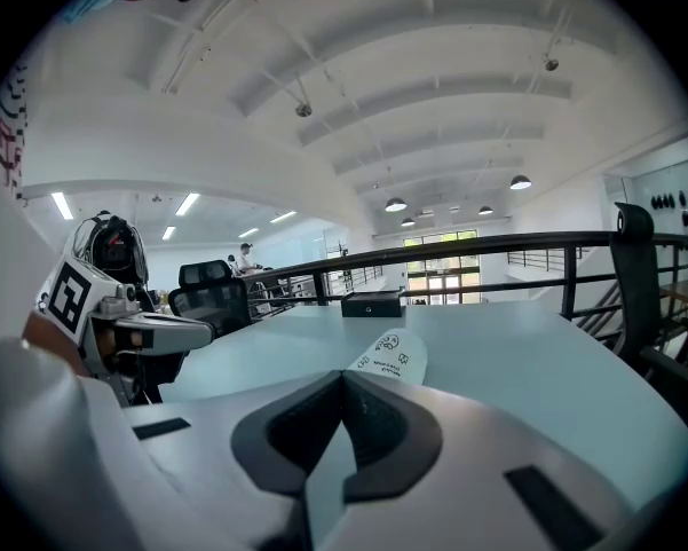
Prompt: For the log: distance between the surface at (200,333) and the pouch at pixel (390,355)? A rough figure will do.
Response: 11 inches.

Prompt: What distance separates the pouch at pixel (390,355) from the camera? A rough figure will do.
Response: 11 inches.

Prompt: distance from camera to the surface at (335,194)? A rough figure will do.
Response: 185 inches.

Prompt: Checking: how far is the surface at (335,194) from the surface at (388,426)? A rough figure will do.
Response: 206 inches.

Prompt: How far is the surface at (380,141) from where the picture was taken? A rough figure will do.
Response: 142 inches.

